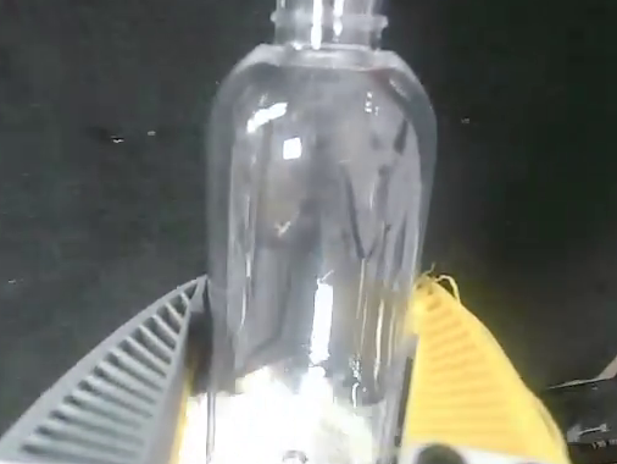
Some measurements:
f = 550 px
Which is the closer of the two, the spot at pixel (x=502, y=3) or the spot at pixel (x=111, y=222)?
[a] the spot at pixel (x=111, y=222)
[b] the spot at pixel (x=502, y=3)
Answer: b
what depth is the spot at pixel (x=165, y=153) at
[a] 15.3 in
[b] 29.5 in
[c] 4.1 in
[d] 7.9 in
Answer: d
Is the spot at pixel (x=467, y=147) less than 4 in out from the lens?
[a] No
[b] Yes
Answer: a
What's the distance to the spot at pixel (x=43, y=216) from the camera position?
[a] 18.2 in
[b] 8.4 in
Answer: b
